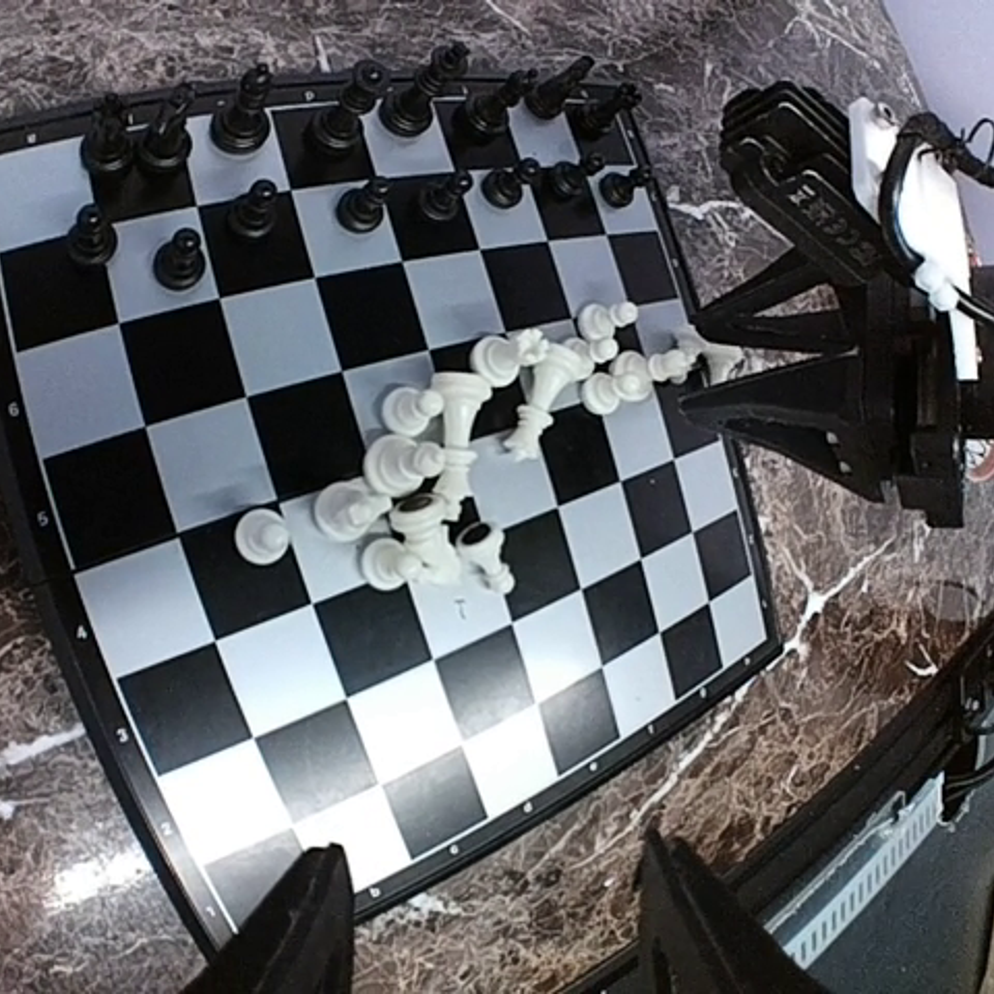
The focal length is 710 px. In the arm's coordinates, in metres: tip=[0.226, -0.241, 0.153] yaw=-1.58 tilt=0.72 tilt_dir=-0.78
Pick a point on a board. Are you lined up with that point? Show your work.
Board: at (282, 709)
Spot straight below the gripper: (273, 711)
Error right in the picture ≈ 0.003 m
Error up in the picture ≈ 0.000 m
Picture right, in the arm's axes = (cos(yaw), sin(yaw)) = (cos(-1.58), sin(-1.58)) = (-0.009, -1.000)
Picture up, in the arm's axes = (-sin(yaw), cos(yaw)) = (1.000, -0.009)
Move = error right × picture right + error up × picture up = 0.003 × (-0.009, -1.000) + 0.000 × (1.000, -0.009) = (0.000, -0.003) m
Goal = tip + move = (0.226, -0.241) + (0.000, -0.003) = (0.226, -0.244) m
Distance to move = √(0.000² + (-0.003)²) = 0.003 m
Lined up (within 0.02 m)? 0.003 < 0.02, so yes
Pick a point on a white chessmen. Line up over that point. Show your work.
White chessmen: at (259, 533)
Spot straight below the gripper: (273, 711)
Error right in the picture ≈ -0.006 m
Error up in the picture ≈ 0.052 m
Picture right, in the arm's axes = (cos(yaw), sin(yaw)) = (cos(-1.58), sin(-1.58)) = (-0.009, -1.000)
Picture up, in the arm's axes = (-sin(yaw), cos(yaw)) = (1.000, -0.009)
Move = error right × picture right + error up × picture up = -0.006 × (-0.009, -1.000) + 0.052 × (1.000, -0.009) = (0.052, 0.006) m
Goal = tip + move = (0.226, -0.241) + (0.052, 0.006) = (0.278, -0.235) m
Distance to move = √(0.052² + 0.006²) = 0.052 m
Lined up already (within 0.02 m)? 0.052 ≥ 0.02, so no
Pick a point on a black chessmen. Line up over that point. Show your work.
Black chessmen: at (406, 108)
Spot straight below the gripper: (273, 711)
Error right in the picture ≈ 0.037 m
Error up in the picture ≈ 0.197 m
Picture right, in the arm's axes = (cos(yaw), sin(yaw)) = (cos(-1.58), sin(-1.58)) = (-0.009, -1.000)
Picture up, in the arm's axes = (-sin(yaw), cos(yaw)) = (1.000, -0.009)
Move = error right × picture right + error up × picture up = 0.037 × (-0.009, -1.000) + 0.197 × (1.000, -0.009) = (0.197, -0.039) m
Goal = tip + move = (0.226, -0.241) + (0.197, -0.039) = (0.423, -0.280) m
Distance to move = √(0.197² + (-0.039)²) = 0.201 m
Lined up already (within 0.02 m)? 0.201 ≥ 0.02, so no
